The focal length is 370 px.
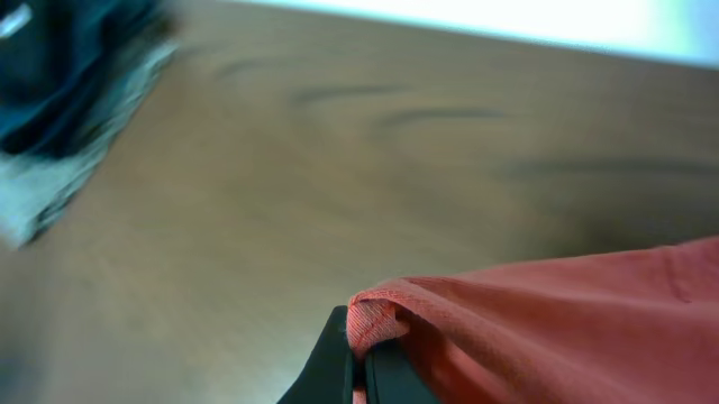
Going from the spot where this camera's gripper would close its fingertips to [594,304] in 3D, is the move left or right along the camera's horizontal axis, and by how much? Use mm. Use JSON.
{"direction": "right", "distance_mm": 122}

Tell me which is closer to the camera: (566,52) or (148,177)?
(566,52)

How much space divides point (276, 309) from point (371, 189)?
11.7 centimetres

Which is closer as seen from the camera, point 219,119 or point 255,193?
point 255,193

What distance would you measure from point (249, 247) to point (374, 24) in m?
0.23

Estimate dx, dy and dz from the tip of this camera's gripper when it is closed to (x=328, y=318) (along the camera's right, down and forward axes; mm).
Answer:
(-19, 49, 165)

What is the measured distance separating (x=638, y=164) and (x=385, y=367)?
23.0cm

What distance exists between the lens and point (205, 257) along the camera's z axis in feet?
1.06

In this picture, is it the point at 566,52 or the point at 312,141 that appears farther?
the point at 312,141

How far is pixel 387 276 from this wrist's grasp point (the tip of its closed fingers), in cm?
16.1

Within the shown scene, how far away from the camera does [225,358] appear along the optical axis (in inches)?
11.07

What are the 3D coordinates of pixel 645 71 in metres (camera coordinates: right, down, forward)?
(0.184, -0.083, 0.230)

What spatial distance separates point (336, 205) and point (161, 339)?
0.19 m

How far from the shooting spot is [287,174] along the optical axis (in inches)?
12.40

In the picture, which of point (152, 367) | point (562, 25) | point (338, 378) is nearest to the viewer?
point (338, 378)

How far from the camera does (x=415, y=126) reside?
282mm

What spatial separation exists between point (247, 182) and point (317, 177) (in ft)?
0.23

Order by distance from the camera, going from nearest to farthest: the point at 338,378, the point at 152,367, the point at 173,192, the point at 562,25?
the point at 338,378
the point at 562,25
the point at 152,367
the point at 173,192

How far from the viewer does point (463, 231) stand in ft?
0.80

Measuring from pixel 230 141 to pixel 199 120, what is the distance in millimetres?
58

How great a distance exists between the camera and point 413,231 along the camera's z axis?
10.08 inches

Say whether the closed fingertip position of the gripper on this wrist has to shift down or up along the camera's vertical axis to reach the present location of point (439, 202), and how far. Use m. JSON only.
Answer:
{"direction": "up", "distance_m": 0.033}

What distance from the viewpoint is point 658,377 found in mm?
171

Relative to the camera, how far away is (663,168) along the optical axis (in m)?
0.21

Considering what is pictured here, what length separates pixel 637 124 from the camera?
0.22 m

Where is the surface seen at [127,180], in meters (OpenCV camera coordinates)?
(-0.252, -0.023, 0.399)

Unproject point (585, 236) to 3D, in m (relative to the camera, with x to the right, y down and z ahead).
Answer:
(0.136, 0.021, 0.215)
